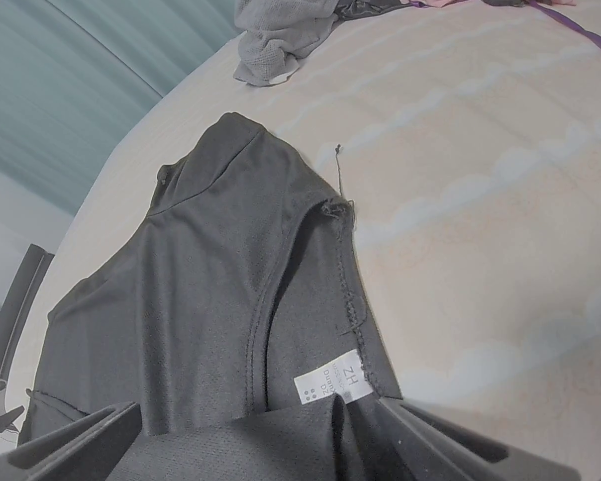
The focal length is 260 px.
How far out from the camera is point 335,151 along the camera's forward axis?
0.591 ft

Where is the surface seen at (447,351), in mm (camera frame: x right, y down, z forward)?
(57, 39, 88)

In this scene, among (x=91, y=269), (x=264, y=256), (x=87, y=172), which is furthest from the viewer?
(x=87, y=172)

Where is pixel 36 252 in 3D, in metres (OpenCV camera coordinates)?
(-2.252, 0.017, 1.512)

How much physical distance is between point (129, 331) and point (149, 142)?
1.904 ft

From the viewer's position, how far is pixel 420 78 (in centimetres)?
18.3

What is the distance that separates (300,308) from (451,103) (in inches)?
6.36

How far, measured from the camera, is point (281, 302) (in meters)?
0.134

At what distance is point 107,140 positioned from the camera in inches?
58.83

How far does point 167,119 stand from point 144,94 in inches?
42.33

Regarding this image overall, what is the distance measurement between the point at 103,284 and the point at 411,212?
0.340m

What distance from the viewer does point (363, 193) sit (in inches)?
5.86

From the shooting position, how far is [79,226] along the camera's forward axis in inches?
25.08

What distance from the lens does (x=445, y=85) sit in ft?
0.543

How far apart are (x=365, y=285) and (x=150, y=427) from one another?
150 millimetres

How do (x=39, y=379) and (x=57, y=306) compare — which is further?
(x=57, y=306)

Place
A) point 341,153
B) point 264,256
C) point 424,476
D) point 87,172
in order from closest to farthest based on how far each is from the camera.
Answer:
point 424,476 < point 264,256 < point 341,153 < point 87,172

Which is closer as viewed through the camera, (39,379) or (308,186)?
(308,186)

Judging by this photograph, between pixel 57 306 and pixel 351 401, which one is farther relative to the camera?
pixel 57 306

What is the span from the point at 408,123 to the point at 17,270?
8.646 feet

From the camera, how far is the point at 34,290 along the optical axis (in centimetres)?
139.3

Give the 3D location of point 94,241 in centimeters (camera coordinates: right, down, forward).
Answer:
(-41.7, -1.1, 42.3)

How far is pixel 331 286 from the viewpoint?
0.123 m
